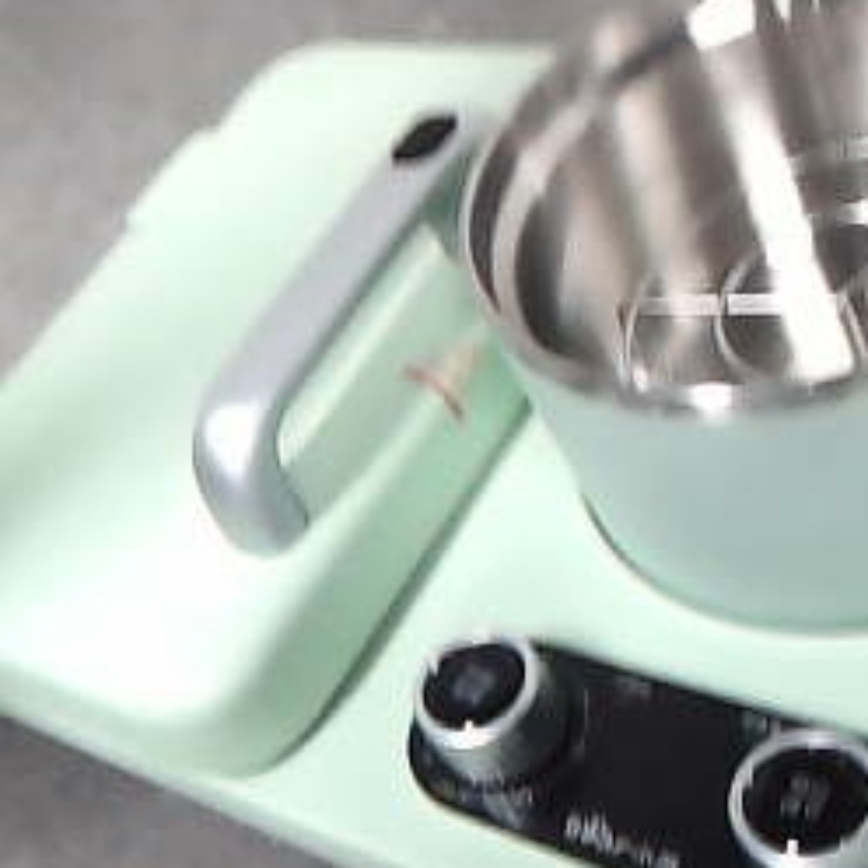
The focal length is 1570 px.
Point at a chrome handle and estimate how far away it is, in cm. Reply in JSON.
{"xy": [243, 481], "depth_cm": 39.6}
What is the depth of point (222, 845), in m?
0.472
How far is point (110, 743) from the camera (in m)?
0.441
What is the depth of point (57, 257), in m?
0.714
